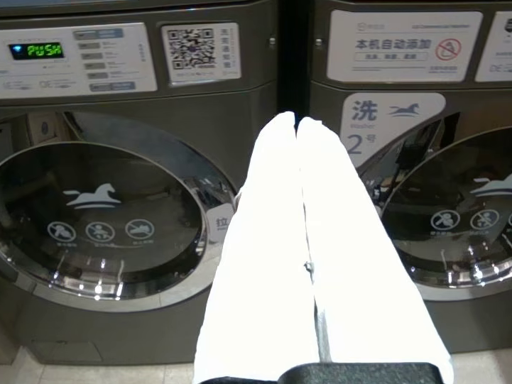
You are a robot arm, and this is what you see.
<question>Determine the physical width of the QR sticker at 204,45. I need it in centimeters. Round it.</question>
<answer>10 centimeters.</answer>
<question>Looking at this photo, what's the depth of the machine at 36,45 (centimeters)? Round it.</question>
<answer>62 centimeters.</answer>
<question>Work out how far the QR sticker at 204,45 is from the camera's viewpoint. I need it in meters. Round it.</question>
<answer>0.64 meters.</answer>
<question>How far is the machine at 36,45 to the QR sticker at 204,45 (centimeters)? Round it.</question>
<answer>22 centimeters.</answer>
